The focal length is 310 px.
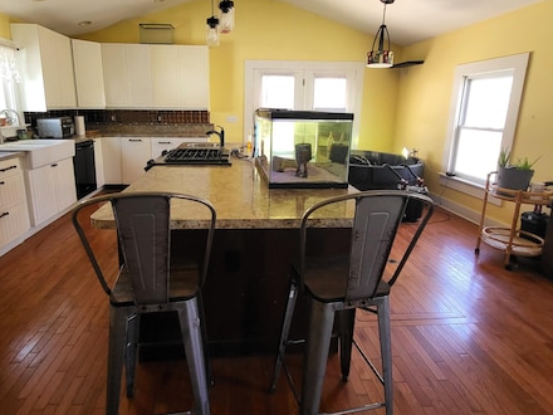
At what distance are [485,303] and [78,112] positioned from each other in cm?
553

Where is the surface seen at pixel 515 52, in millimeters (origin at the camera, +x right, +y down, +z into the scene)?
(2340, -1565, 3180)

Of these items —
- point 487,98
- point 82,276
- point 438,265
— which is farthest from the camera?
point 487,98

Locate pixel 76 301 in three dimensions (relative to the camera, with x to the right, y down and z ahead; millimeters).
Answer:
(-1411, 636, 2157)

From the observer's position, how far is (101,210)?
3.78 feet

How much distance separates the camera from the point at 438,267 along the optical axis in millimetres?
2892

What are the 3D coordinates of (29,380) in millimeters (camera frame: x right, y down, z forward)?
(-1239, 846, 1565)

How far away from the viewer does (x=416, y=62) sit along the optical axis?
177 inches

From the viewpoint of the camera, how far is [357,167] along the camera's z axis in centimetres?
393

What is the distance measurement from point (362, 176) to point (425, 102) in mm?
1737

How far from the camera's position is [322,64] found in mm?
4913

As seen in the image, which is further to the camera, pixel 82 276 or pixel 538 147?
pixel 538 147

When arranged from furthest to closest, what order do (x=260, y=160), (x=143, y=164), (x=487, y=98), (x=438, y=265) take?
(x=143, y=164)
(x=487, y=98)
(x=438, y=265)
(x=260, y=160)

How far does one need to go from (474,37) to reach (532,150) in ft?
4.84

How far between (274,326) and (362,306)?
66 centimetres

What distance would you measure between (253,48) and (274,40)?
0.36 m

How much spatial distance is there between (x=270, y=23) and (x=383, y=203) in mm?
4646

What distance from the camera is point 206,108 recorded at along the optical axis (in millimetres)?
4669

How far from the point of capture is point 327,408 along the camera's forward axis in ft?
5.25

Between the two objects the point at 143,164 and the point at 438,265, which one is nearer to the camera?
the point at 438,265

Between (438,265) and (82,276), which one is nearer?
(82,276)

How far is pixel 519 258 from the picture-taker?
3048 mm

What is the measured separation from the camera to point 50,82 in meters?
3.46
